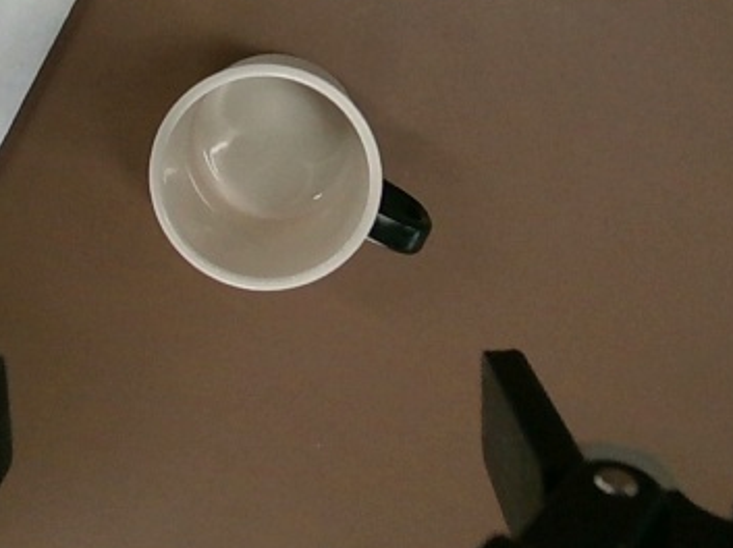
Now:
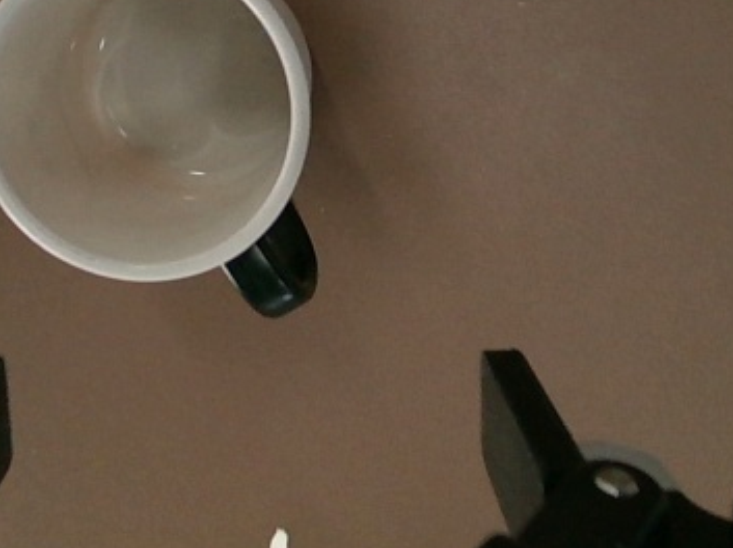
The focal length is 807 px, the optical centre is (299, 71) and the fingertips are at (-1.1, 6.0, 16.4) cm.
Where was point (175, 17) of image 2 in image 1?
[243, 113]
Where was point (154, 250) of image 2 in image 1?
[320, 253]
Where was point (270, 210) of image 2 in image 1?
[376, 186]
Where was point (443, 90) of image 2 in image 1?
[435, 51]
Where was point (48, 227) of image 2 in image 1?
[253, 276]
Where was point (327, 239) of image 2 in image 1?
[420, 188]
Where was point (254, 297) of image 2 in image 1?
[396, 245]
